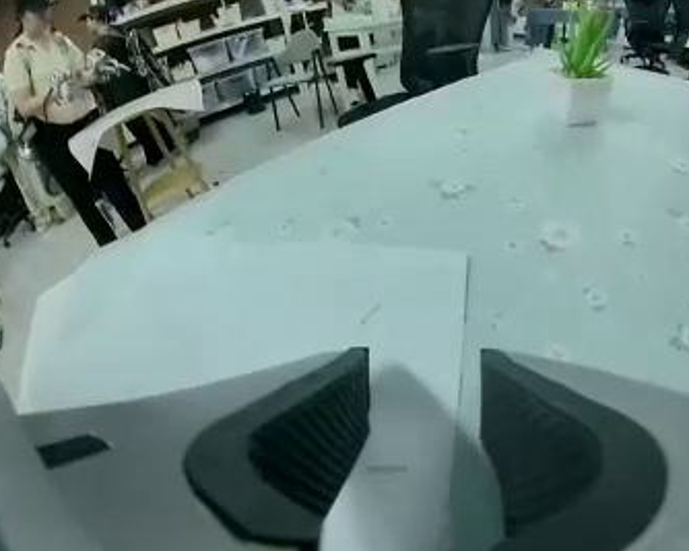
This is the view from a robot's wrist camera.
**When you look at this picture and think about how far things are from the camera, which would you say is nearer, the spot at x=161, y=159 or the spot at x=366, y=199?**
The spot at x=366, y=199

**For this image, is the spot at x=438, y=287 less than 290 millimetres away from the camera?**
Yes

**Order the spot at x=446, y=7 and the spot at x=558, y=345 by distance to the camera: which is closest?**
The spot at x=558, y=345

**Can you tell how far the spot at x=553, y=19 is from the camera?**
1865 millimetres

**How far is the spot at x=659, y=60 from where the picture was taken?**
1805 millimetres

